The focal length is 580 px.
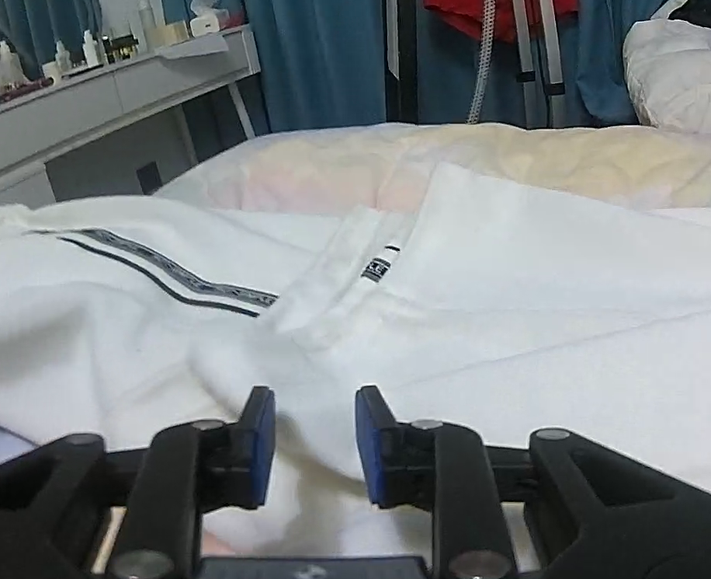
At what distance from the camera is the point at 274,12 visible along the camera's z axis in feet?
5.882

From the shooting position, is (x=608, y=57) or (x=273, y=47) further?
(x=273, y=47)

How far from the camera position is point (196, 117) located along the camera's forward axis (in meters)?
2.129

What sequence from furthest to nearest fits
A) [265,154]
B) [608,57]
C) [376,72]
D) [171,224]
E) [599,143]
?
[376,72] > [608,57] > [265,154] > [599,143] > [171,224]

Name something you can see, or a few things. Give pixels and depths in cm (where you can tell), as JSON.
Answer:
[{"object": "white dresser", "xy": [119, 108], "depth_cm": 139.9}, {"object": "white sweatshirt", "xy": [536, 284]}]

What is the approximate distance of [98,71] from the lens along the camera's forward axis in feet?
4.320

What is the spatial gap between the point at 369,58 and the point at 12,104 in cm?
109.0

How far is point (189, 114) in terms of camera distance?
6.939ft

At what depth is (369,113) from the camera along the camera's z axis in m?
1.838

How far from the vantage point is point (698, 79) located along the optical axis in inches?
35.52

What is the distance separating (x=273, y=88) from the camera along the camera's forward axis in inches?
77.13

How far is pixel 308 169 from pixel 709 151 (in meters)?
0.392

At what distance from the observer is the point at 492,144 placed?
554 millimetres

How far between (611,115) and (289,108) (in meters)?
1.109

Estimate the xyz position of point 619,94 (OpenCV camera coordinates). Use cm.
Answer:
(70.1, -50.2, 134.5)

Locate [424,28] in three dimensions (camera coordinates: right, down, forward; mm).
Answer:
(207, -749, 1543)

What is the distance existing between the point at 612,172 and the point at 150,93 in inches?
53.74
